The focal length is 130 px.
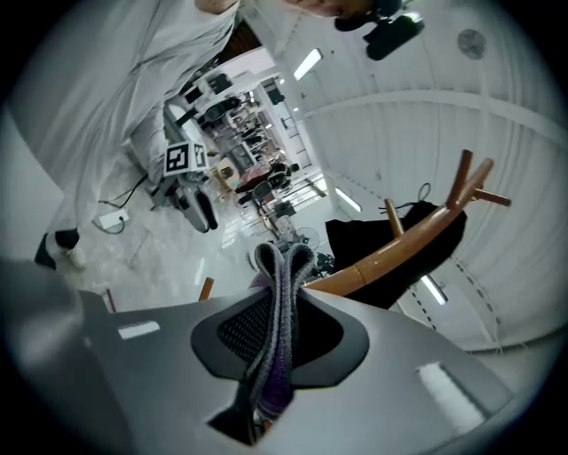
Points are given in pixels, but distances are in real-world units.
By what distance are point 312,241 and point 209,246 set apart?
2.81 meters

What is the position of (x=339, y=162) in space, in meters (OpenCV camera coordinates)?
(1.530, -1.684, 3.396)

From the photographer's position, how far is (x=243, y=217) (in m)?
3.22

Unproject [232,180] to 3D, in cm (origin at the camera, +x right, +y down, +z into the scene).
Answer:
(-86.0, -70.5, 212.0)

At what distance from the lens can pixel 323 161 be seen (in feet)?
13.71

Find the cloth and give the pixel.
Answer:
[279,328]

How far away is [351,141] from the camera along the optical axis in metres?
2.36

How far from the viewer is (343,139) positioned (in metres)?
2.60

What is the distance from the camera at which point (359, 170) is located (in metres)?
2.66

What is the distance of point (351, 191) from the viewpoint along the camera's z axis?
3.44m

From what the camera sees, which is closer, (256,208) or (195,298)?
(195,298)

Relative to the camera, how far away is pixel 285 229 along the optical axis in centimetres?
522.0

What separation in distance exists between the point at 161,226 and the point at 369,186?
11.567 feet

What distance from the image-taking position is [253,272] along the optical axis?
7.574ft

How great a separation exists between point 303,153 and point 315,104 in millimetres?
6080

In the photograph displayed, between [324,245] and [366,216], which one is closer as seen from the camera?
[366,216]

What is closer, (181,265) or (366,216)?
(181,265)

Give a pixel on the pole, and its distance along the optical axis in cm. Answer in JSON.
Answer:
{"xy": [398, 250], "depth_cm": 14.4}

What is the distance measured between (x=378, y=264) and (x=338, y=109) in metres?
3.15
